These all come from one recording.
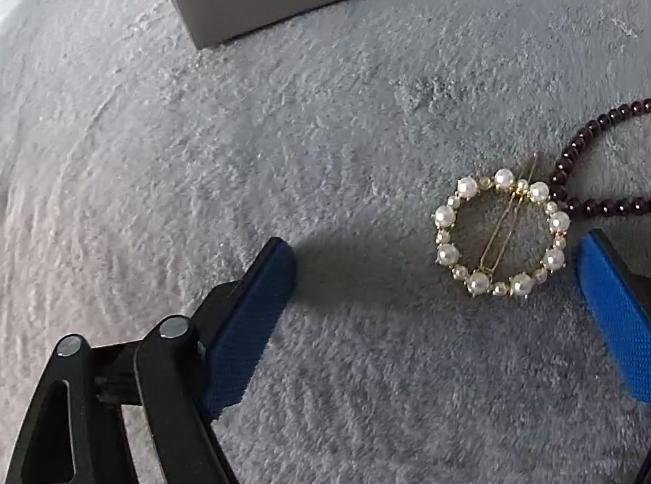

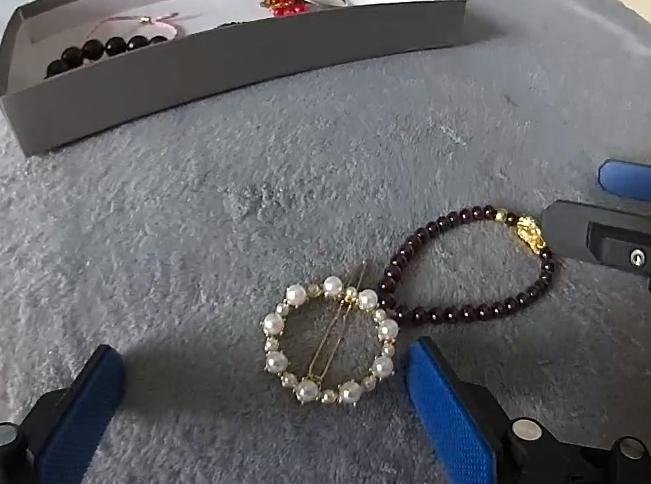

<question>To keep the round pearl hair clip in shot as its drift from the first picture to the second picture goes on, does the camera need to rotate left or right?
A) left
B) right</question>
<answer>A)</answer>
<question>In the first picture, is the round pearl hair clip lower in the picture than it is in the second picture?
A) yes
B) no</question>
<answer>B)</answer>
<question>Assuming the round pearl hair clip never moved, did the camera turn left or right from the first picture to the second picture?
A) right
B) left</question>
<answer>A)</answer>
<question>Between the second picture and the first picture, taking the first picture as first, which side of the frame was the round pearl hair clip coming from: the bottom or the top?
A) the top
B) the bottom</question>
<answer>A)</answer>
